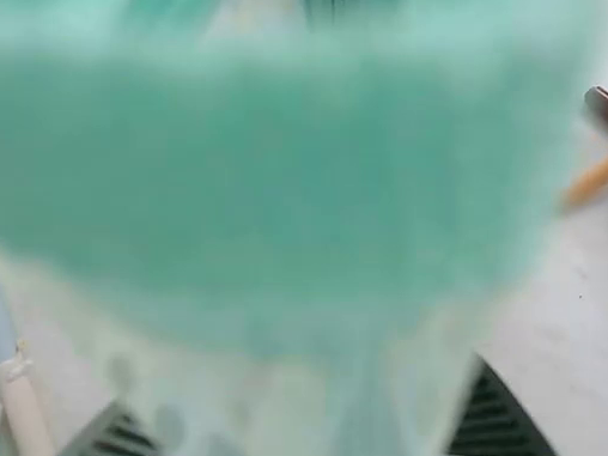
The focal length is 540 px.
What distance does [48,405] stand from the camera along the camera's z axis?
0.235 meters

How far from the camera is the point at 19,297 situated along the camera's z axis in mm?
264

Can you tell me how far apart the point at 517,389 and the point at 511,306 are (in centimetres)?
3.9

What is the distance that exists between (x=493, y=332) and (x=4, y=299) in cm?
23.1

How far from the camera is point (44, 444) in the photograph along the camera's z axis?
0.225 m

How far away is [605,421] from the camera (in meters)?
0.221

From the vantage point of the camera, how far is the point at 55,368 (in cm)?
24.4

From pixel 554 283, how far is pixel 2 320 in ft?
0.848

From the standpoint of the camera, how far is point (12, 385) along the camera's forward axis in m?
0.238

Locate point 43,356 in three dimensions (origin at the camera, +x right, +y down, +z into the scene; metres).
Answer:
(-0.117, 0.058, 0.247)

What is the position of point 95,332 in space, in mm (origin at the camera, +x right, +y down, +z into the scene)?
(-98, 49, 257)

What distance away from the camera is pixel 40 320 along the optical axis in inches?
10.13

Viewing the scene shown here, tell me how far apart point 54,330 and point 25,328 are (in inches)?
0.53

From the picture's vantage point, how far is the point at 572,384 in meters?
0.230

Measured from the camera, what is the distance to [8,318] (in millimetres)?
257

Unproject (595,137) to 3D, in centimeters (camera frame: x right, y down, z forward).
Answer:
(16.5, -5.2, 30.6)
